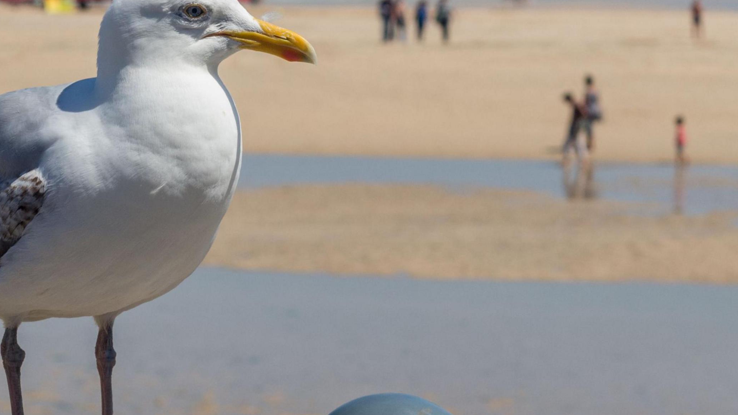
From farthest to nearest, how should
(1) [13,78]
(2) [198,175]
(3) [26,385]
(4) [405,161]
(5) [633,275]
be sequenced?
(1) [13,78], (4) [405,161], (5) [633,275], (3) [26,385], (2) [198,175]

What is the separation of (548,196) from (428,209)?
2078 mm

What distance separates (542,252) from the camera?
16.4 meters

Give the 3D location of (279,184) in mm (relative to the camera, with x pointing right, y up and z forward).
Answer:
(-1294, 328, 20351)

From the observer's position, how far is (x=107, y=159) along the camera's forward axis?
2553 millimetres

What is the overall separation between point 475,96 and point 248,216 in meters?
12.6

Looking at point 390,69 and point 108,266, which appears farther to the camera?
point 390,69

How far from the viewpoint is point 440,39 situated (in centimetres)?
4116

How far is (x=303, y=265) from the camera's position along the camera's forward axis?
1554cm

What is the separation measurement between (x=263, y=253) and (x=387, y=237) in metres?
1.73

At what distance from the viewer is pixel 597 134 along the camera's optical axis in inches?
1005

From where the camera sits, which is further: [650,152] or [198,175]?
[650,152]

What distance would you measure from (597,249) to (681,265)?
1064 mm

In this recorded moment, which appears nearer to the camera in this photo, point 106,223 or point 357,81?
point 106,223

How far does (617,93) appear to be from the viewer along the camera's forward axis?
98.3 feet

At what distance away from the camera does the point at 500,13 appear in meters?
51.8

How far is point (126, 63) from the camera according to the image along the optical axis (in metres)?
2.61

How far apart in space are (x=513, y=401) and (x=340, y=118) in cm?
1613

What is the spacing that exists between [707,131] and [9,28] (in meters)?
22.4

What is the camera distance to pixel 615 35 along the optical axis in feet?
137

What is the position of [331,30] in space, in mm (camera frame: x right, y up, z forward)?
(-1157, 5424, 42986)

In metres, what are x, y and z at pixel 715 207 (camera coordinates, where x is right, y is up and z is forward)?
(4.69, 0.00, 19.43)

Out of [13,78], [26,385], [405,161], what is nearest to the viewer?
[26,385]
